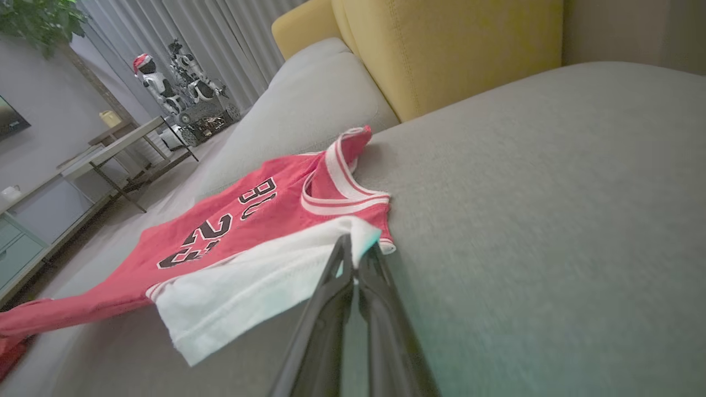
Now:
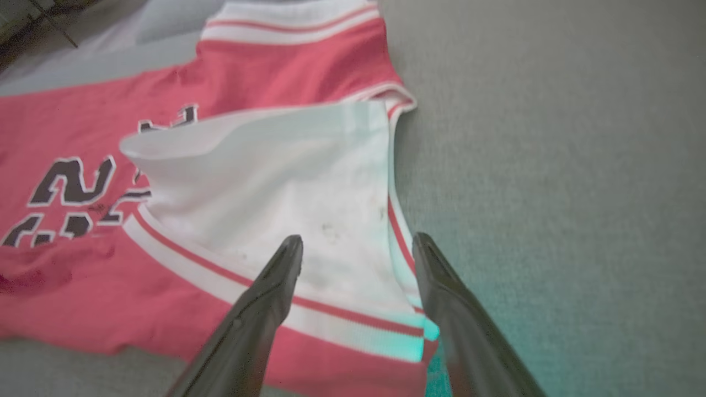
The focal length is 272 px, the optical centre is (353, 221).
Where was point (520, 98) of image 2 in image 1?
[468, 190]
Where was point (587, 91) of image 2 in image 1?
[517, 172]
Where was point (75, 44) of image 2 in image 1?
[144, 210]
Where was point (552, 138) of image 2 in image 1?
[495, 213]
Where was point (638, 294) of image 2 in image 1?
[590, 318]
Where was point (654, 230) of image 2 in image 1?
[591, 263]
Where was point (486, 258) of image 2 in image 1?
[463, 315]
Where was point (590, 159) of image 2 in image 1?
[527, 221]
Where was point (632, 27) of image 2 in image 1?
[547, 112]
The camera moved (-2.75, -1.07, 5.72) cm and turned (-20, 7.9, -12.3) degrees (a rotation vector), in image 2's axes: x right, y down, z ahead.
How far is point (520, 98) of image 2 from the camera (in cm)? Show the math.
Match in image 1: (468, 190)
Lens distortion: small
With the camera's turn undone = (468, 190) rotated by (20, -7.9, 12.3) degrees = (448, 114)
Shift in x = 448 - 520 = -72 px
Pixels from centre = 448 - 353 = 95 px
Depth = (focal length × move right - pixels from centre × move ahead) / shift = (272 × (-2.75) - 95 × 5.72) / (-72) = (-748 - 543.4) / (-72) = -1291.4 / (-72) = 17.9 cm
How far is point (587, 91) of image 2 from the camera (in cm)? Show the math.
Match in image 1: (517, 172)
Lens distortion: too large to triangulate
Estimated depth ≈ 17.0 cm
